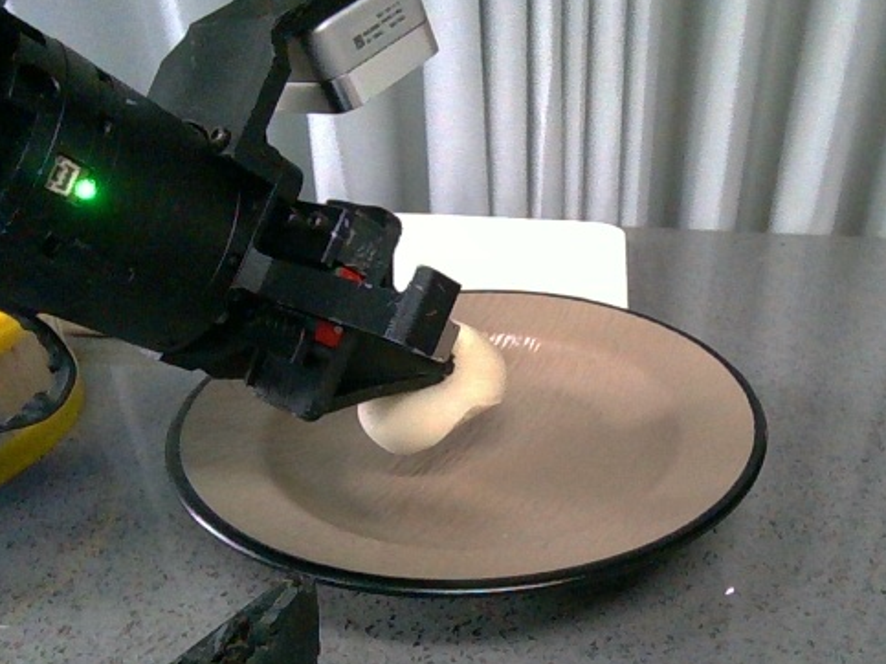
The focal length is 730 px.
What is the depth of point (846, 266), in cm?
62.3
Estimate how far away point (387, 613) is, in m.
0.253
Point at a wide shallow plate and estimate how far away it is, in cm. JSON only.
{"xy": [620, 444], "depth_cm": 31.5}
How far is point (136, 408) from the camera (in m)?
0.381
